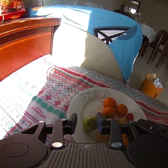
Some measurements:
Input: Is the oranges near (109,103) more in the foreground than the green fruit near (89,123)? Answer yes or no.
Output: No.
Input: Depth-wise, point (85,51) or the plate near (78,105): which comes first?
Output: The plate near (78,105).
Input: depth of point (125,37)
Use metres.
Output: 0.263 m.
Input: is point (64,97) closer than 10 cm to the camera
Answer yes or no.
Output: No.
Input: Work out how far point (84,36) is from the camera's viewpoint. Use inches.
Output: 12.6 in.
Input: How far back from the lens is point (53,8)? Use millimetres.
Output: 315 mm.
